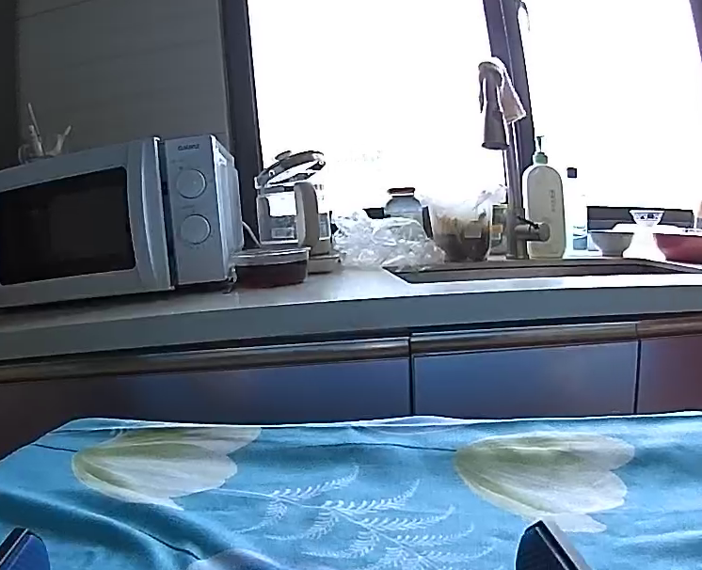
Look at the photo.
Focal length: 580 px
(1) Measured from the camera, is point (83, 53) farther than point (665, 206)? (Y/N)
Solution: N
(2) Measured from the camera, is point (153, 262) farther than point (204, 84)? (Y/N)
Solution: N
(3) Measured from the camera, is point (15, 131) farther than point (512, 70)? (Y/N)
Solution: N
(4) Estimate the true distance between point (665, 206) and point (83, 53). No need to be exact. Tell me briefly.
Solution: 1.6 meters
